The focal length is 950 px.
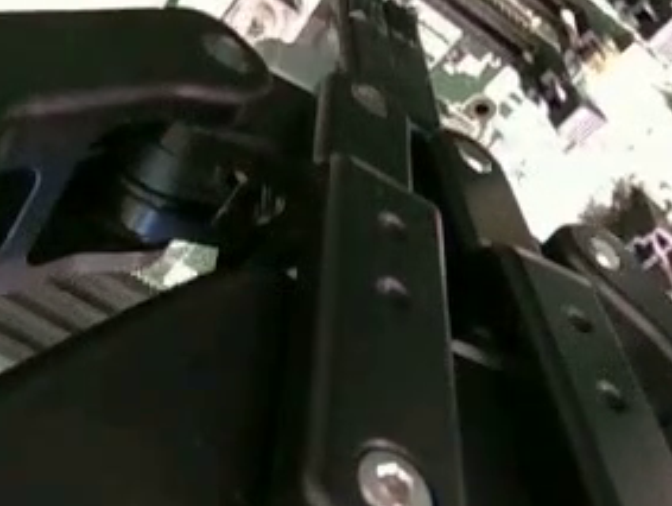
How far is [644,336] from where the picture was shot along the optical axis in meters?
0.118

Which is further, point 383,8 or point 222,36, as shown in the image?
point 383,8

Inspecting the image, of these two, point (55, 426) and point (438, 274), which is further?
point (438, 274)

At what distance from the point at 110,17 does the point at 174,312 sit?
44mm

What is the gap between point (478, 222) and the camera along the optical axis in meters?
0.118

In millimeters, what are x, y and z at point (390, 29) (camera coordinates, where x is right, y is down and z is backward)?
(9, -37, -154)

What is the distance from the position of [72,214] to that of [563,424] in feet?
0.199

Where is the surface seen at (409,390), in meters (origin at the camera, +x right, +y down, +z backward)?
(0.006, 0.011, -0.080)

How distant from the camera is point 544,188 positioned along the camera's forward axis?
19.2 cm

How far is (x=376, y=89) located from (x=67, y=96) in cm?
5.1

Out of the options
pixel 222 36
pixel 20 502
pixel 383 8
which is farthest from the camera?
pixel 383 8

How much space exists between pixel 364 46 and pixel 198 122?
4.2 centimetres

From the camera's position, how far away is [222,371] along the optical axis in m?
0.081

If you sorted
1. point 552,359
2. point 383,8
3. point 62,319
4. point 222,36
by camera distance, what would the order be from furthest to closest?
point 62,319
point 383,8
point 222,36
point 552,359

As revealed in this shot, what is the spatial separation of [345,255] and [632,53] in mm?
87

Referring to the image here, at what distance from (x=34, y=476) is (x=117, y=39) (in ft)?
0.194

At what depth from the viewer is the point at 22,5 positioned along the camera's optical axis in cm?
16.3

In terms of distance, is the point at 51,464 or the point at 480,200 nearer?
the point at 51,464

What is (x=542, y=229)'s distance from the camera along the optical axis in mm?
198

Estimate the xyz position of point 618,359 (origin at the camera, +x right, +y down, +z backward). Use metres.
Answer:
(0.030, 0.011, -0.101)

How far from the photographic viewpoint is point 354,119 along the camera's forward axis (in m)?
0.120

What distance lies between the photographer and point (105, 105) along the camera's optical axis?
99 mm

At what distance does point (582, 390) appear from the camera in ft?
0.302
